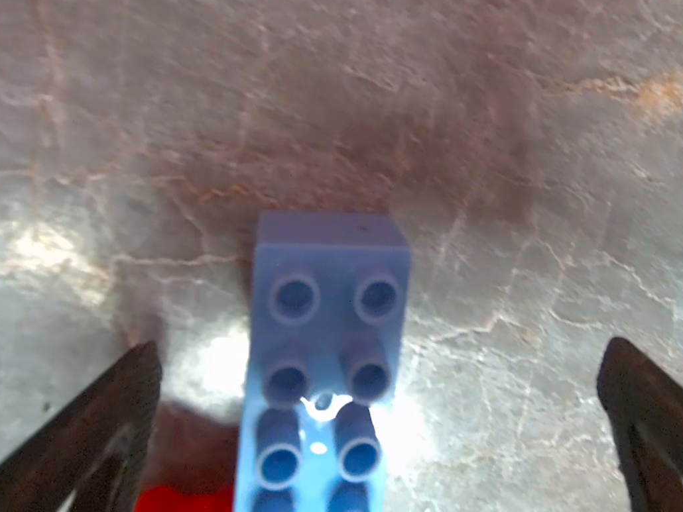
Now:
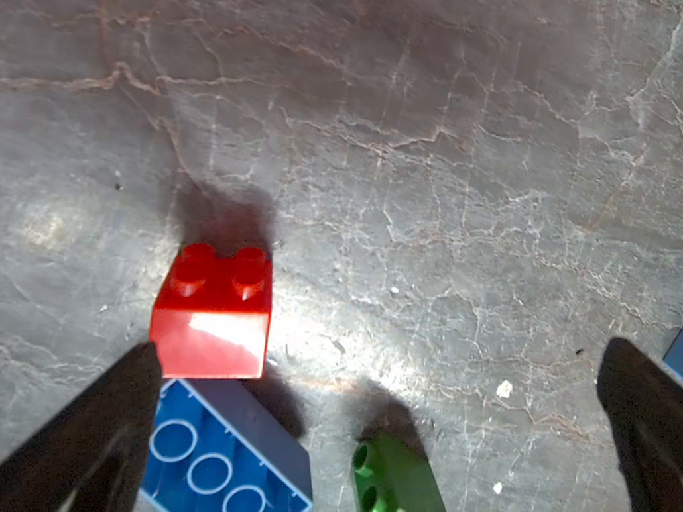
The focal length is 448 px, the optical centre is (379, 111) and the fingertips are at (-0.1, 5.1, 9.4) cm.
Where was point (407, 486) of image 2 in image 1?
out of view
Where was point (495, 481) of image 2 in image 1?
out of view
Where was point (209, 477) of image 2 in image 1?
out of view
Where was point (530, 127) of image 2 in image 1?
[614, 309]
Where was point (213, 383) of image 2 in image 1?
out of view
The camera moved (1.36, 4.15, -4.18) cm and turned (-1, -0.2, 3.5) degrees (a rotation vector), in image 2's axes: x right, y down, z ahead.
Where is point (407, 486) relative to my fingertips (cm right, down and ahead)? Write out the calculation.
Match in image 1: out of view, so can't triangulate
Depth ~ 15.8 cm
Right of the camera ~ 1.0 cm
Down from the camera ~ 12.4 cm
From the fingertips = (right, down, depth) - fingertips = (1.0, 12.4, 15.8) - (-0.1, 5.1, 9.4) = (1.1, 7.3, 6.4) cm
Would the fingertips close on that exact spot? no
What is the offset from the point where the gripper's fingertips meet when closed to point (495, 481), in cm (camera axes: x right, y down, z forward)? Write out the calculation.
Match in image 1: out of view, so can't triangulate
Depth ~ 19.1 cm
Right of the camera ~ 5.0 cm
Down from the camera ~ 14.8 cm
From the fingertips = (right, down, depth) - fingertips = (5.0, 14.8, 19.1) - (-0.1, 5.1, 9.4) = (5.1, 9.7, 9.7) cm
Would the fingertips close on that exact spot? no
